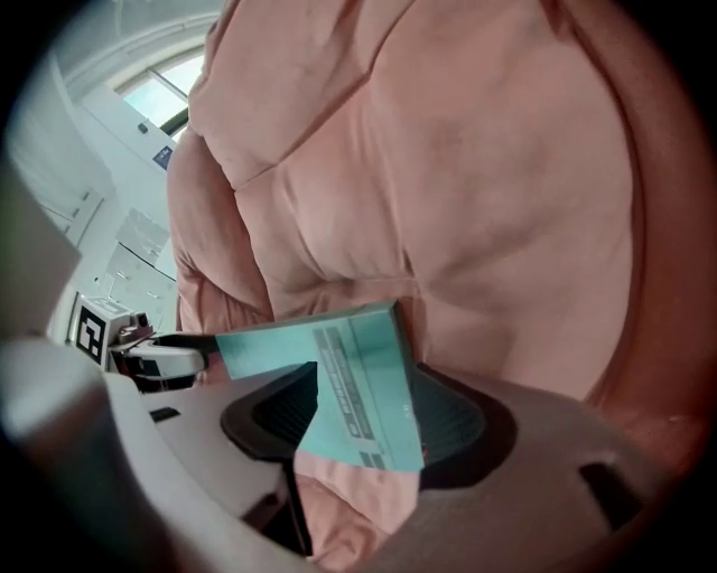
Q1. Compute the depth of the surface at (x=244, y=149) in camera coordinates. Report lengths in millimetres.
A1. around 153 mm

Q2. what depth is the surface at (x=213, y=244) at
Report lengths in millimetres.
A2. around 226 mm

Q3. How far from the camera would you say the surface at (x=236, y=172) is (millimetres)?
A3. around 188 mm

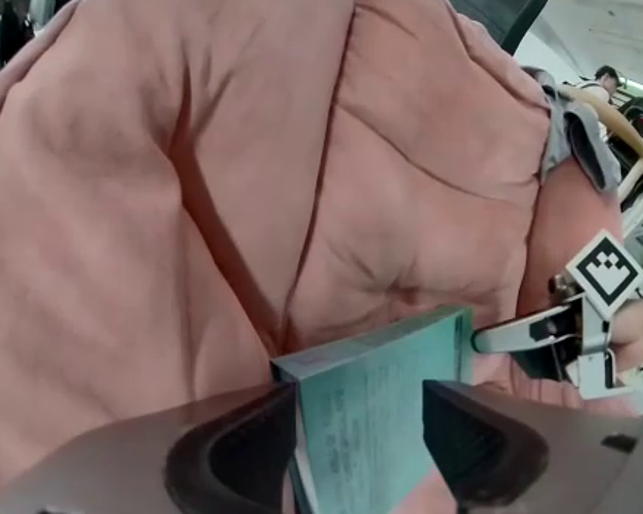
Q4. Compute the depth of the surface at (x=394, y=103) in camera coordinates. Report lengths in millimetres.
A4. around 192 mm

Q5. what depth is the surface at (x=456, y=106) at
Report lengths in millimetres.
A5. around 191 mm

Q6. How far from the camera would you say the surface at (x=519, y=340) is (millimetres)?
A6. around 169 mm

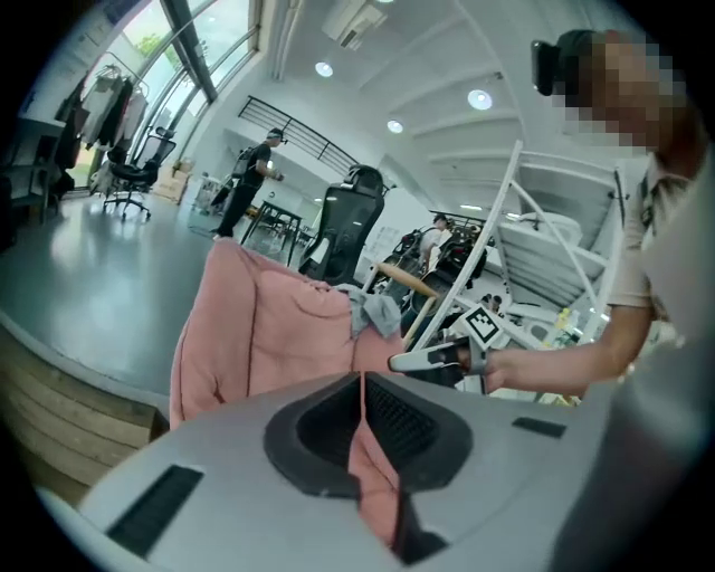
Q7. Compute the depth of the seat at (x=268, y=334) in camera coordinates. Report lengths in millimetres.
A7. around 411 mm

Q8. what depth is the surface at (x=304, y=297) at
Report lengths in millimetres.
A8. around 472 mm

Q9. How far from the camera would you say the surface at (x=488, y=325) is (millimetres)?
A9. around 253 mm

